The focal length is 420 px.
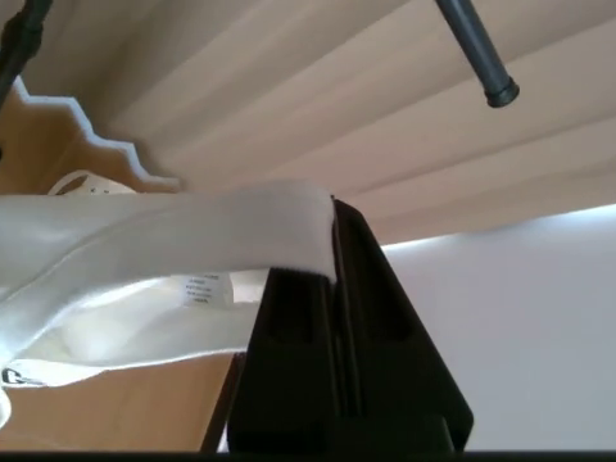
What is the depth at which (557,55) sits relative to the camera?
0.697m

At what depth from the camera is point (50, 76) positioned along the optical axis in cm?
112.2

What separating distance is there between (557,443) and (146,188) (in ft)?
4.173

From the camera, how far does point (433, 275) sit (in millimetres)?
1171

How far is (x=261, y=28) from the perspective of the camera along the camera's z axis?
838 millimetres

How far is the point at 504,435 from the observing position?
84.4 centimetres

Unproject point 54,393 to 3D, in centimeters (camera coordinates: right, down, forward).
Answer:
(-67.9, 43.5, 108.2)

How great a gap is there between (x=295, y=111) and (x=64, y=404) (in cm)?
98.1

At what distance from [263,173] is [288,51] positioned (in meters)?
0.450

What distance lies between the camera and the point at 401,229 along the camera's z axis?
1261 mm

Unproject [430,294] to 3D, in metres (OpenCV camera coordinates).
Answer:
(0.330, 0.172, 1.142)

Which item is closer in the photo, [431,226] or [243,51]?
[243,51]

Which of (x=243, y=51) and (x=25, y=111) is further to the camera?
(x=25, y=111)

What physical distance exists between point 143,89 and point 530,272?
42.25 inches

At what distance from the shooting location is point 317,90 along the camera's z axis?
36.23 inches

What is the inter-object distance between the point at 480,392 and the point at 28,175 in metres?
1.265

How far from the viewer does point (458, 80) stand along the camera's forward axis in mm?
790

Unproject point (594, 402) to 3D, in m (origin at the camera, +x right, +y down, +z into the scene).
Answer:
(0.528, 0.316, 0.785)

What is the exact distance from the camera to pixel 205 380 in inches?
55.02

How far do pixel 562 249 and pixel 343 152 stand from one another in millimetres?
561
